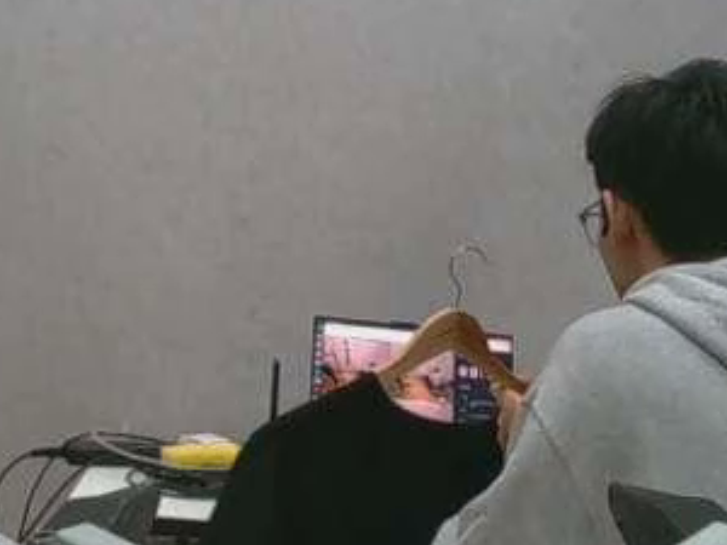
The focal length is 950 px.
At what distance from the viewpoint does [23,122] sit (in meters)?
1.657

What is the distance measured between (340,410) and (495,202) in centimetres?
89.2

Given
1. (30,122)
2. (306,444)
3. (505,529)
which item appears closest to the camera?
(505,529)

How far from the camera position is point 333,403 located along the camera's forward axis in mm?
969

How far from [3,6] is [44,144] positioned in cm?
25.3

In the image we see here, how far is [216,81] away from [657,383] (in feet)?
3.861

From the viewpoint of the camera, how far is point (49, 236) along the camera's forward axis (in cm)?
166.1

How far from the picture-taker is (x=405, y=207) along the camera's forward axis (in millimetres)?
1752

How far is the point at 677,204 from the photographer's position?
0.864 metres

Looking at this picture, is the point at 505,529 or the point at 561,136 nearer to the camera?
the point at 505,529

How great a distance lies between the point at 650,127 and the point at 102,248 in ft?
3.557

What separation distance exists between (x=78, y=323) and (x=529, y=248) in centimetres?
83.1

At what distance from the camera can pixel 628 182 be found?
34.91 inches

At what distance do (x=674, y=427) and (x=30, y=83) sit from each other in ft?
4.364

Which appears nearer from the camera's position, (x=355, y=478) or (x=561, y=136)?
(x=355, y=478)

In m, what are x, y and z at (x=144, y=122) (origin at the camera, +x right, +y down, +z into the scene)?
(-0.389, -0.267, 1.687)

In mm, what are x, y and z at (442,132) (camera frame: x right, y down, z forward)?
(146, -259, 1764)

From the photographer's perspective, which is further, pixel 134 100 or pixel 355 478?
pixel 134 100

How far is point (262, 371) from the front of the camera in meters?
1.710

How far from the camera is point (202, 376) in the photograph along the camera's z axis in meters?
1.696

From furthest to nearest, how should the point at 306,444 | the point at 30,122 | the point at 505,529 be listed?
the point at 30,122, the point at 306,444, the point at 505,529

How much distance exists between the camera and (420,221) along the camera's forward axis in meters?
1.756

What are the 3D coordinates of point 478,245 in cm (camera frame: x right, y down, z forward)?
(21.4, -4.9, 177.1)
